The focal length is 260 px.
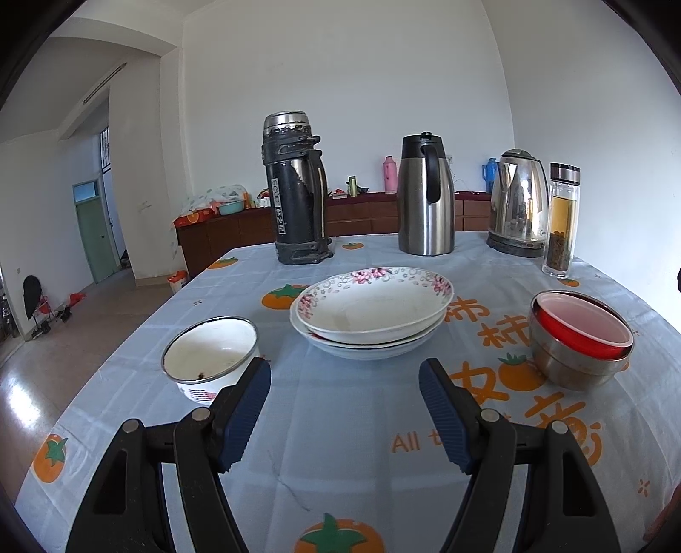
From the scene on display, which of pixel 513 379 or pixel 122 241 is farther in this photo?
pixel 122 241

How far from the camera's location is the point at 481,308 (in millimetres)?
318

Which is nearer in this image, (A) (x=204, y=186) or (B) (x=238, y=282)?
(B) (x=238, y=282)

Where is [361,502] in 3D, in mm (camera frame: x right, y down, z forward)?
(12, 134, 127)

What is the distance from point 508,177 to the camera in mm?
454

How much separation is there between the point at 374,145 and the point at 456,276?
2238 mm

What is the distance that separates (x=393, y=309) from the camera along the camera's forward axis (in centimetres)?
33.2

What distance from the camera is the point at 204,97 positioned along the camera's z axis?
6.544ft

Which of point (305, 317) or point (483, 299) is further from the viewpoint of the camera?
point (483, 299)

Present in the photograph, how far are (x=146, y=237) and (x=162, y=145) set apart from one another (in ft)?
4.159

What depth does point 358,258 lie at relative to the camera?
0.547m

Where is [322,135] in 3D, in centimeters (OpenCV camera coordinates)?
(-19.6, -150.5, 218.1)

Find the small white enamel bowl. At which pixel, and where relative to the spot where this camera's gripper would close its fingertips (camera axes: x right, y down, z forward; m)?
(211, 355), offset (-0.148, 0.036, 0.131)

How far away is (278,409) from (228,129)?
2.931 meters

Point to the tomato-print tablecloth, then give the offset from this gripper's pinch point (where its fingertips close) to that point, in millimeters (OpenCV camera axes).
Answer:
(341, 447), offset (-1, 79, 40)

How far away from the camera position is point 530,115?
151.9 cm

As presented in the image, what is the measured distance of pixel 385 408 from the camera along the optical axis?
0.200 meters

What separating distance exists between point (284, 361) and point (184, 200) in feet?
9.997

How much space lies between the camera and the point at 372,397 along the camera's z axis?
0.699 ft
